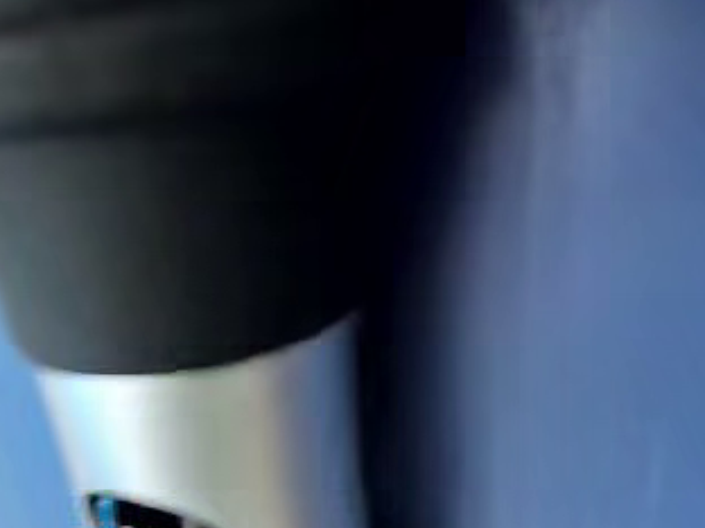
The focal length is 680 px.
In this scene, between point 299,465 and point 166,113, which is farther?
point 299,465

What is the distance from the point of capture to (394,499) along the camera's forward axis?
0.16 metres

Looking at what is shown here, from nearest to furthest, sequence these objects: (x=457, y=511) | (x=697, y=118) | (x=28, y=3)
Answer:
1. (x=28, y=3)
2. (x=697, y=118)
3. (x=457, y=511)

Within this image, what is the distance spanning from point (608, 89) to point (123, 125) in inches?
2.36

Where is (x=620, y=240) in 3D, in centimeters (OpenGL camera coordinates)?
(4.7, 0.4, -11.4)

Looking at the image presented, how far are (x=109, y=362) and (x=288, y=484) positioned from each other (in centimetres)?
2.8

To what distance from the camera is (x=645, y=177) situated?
0.310 feet

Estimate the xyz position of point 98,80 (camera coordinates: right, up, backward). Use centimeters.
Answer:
(-2.4, 1.8, -6.8)

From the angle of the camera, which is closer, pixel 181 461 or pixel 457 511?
pixel 181 461

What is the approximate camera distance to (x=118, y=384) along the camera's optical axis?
0.294 feet

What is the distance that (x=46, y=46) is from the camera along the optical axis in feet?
0.22

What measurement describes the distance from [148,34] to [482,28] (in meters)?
0.04

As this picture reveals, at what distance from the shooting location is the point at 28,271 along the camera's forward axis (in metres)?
0.08

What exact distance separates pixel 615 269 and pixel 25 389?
0.09 meters

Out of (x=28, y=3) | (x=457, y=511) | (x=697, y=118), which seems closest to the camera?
(x=28, y=3)

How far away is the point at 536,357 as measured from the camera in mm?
144

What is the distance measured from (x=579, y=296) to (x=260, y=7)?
8.4 cm

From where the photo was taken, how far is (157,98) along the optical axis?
7.2 centimetres

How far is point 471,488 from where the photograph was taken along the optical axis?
0.16 meters

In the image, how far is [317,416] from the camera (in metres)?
0.10

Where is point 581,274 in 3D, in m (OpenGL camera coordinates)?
(0.043, -0.002, -0.124)

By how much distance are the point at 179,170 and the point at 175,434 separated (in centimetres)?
3.5

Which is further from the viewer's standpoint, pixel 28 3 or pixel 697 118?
pixel 697 118
